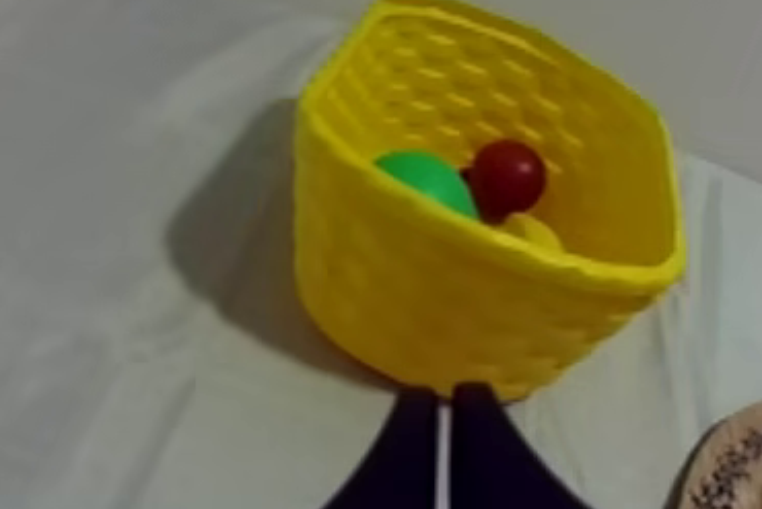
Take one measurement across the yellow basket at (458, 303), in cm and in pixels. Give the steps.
Actual size ≈ 16.6 cm
Edges: (299, 103), (634, 310)
Size in pixels = √((634 - 299)² + (310 - 103)²) = 394 px
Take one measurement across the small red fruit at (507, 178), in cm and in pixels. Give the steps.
Actual size ≈ 4.5 cm
Edges: (492, 142), (521, 210)
Size in pixels = √((521 - 492)² + (210 - 142)²) = 74 px
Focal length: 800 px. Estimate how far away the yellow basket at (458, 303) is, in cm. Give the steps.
Distance from the camera = focal length × actual size / size in pixels = 800 × 16.6 / 394 = 33.7 cm
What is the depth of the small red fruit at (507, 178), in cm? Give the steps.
Distance from the camera = focal length × actual size / size in pixels = 800 × 4.5 / 74 = 48.6 cm
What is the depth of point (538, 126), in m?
0.512
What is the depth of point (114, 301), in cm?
35.9
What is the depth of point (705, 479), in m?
0.371
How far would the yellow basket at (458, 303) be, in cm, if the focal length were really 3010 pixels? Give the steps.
Distance from the camera = focal length × actual size / size in pixels = 3010 × 16.6 / 394 = 126.8 cm
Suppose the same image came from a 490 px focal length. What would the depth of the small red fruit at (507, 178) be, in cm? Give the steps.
Distance from the camera = focal length × actual size / size in pixels = 490 × 4.5 / 74 = 29.8 cm
